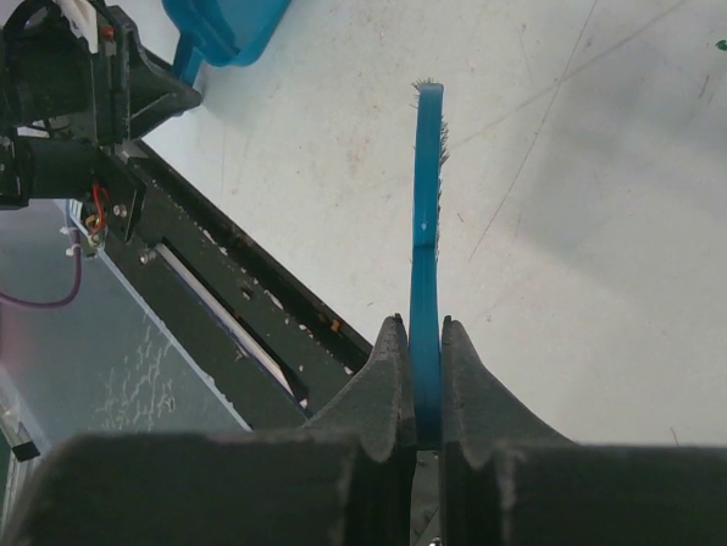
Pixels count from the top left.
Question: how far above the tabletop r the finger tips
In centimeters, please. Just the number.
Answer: 15.6

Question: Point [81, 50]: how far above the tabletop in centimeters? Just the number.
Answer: 11.5

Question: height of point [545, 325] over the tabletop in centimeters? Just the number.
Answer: 0.0

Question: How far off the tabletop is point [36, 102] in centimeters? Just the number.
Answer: 13.5

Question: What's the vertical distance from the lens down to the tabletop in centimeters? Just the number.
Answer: 27.7

